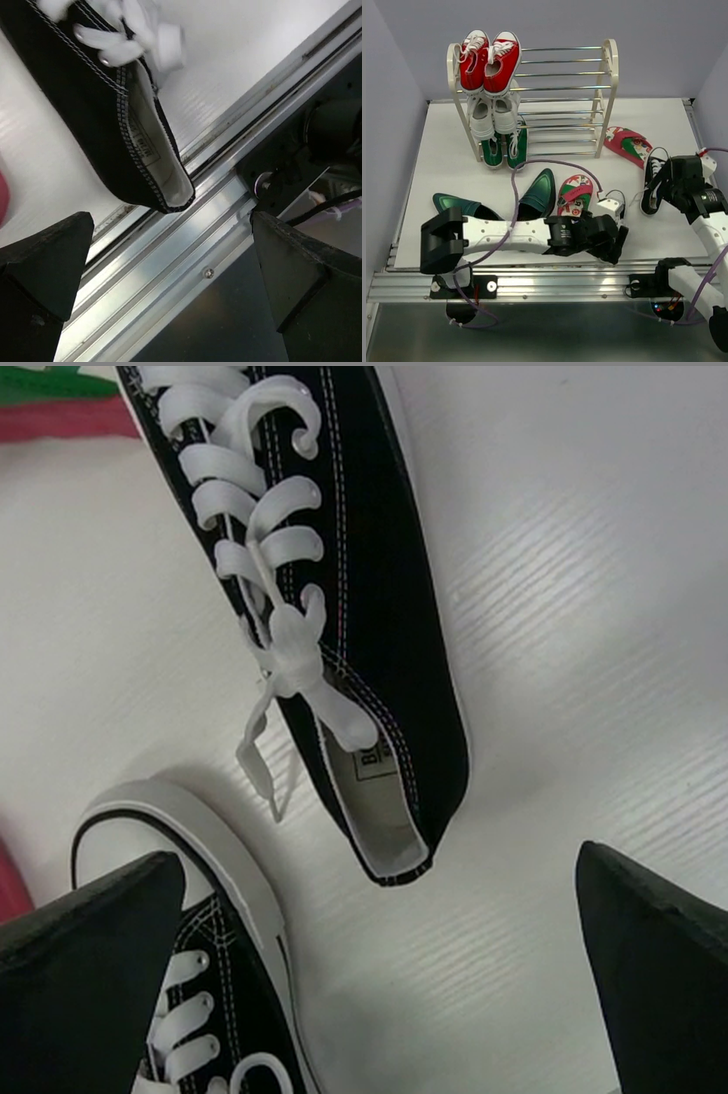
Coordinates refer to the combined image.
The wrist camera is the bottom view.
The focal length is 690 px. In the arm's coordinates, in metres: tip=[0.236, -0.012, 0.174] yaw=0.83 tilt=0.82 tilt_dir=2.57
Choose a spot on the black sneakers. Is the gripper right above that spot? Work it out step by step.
Black sneakers: pixel (381, 614)
Going straight down, the gripper lands at: (436, 813)
Offset right in the image: about -0.018 m
Offset up in the image: about 0.069 m
Image right, in the arm's axes = (cos(yaw), sin(yaw)) = (cos(0.83), sin(0.83)) = (0.675, 0.738)
Image up, in the arm's axes = (-sin(yaw), cos(yaw)) = (-0.738, 0.675)
Move = offset right * image right + offset up * image up = -0.018 * (0.675, 0.738) + 0.069 * (-0.738, 0.675) = (-0.063, 0.033) m
Goal = tip + move = (0.236, -0.012) + (-0.063, 0.033) = (0.173, 0.021) m
Length of the move = sqrt((-0.063)^2 + 0.033^2) = 0.071 m
Lined up (within 0.02 m)? 0.071 >= 0.02, so no
